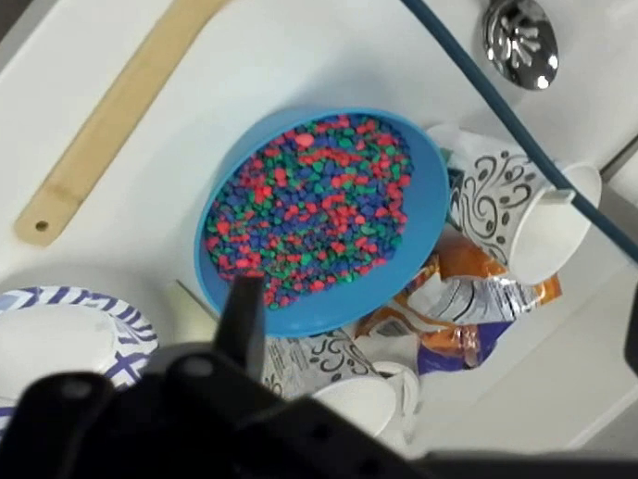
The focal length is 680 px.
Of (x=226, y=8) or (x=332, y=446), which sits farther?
(x=226, y=8)

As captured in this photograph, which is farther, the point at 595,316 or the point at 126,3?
the point at 595,316

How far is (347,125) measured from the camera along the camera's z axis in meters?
0.415

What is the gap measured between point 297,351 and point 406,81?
20.5 cm

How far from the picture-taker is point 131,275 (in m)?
0.474

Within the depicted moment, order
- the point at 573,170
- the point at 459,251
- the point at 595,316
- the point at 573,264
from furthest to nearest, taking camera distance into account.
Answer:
1. the point at 595,316
2. the point at 573,264
3. the point at 459,251
4. the point at 573,170

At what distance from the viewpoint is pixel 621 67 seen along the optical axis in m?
0.536

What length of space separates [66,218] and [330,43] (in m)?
0.200

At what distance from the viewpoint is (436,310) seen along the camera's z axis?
20.94 inches

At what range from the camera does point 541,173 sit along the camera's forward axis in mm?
411

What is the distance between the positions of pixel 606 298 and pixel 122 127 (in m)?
0.549

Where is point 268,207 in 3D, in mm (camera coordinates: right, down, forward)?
(-33, -21, 445)

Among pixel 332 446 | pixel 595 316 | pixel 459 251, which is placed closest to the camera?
pixel 332 446

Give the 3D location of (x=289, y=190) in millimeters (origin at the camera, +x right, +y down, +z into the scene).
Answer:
(-19, -32, 445)

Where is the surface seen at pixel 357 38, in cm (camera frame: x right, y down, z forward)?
(2.5, -12.9, 43.4)

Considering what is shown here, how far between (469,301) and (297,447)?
0.450 metres

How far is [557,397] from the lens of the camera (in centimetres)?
76.5

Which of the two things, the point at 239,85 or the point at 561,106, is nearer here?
the point at 239,85

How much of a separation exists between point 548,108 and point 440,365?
0.244 m

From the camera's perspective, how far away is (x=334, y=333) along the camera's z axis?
1.650ft

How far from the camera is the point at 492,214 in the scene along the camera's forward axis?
42.8cm

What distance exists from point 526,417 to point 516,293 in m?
0.284

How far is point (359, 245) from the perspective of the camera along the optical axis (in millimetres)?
489
